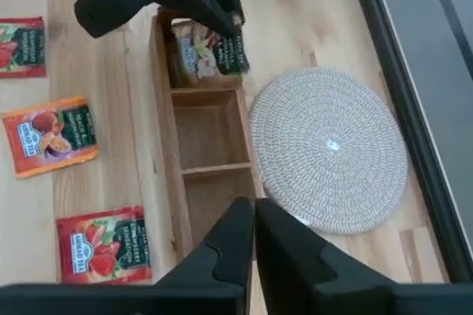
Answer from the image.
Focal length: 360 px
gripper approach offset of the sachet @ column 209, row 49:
10.0 in
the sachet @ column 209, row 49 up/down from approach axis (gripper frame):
up: 1.0 in
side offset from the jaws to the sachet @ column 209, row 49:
left: 0.8 in
